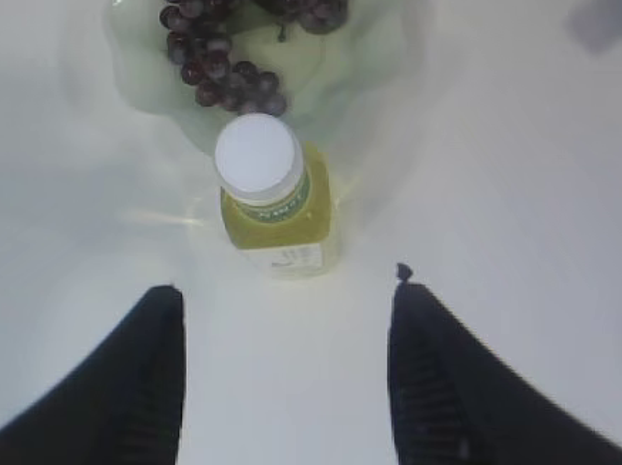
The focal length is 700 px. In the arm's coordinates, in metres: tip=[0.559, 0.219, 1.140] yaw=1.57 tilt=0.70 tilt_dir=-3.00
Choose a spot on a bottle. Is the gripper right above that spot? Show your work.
Bottle: pixel (276, 196)
Going straight down, the gripper lands at: (342, 376)
Gap right in the image ≈ -0.024 m
Gap up in the image ≈ 0.076 m
Image right, in the arm's axes = (cos(yaw), sin(yaw)) = (cos(1.57), sin(1.57)) = (0.001, 1.000)
Image up, in the arm's axes = (-sin(yaw), cos(yaw)) = (-1.000, 0.001)
Move = gap right × image right + gap up × image up = -0.024 × (0.001, 1.000) + 0.076 × (-1.000, 0.001) = (-0.076, -0.024) m
Goal = tip + move = (0.559, 0.219) + (-0.076, -0.024) = (0.483, 0.195) m
Length of the move = √((-0.076)² + (-0.024)²) = 0.080 m
Lined up (within 0.02 m)? 0.080 ≥ 0.02, so no
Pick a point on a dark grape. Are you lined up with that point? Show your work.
Dark grape: pixel (191, 74)
Going straight down, the gripper lands at: (342, 376)
Gap right in the image ≈ -0.110 m
Gap up in the image ≈ 0.217 m
Image right, in the arm's axes = (cos(yaw), sin(yaw)) = (cos(1.57), sin(1.57)) = (0.001, 1.000)
Image up, in the arm's axes = (-sin(yaw), cos(yaw)) = (-1.000, 0.001)
Move = gap right × image right + gap up × image up = -0.110 × (0.001, 1.000) + 0.217 × (-1.000, 0.001) = (-0.217, -0.110) m
Goal = tip + move = (0.559, 0.219) + (-0.217, -0.110) = (0.342, 0.109) m
Length of the move = √((-0.217)² + (-0.110)²) = 0.243 m
Lined up (within 0.02 m)? 0.243 ≥ 0.02, so no
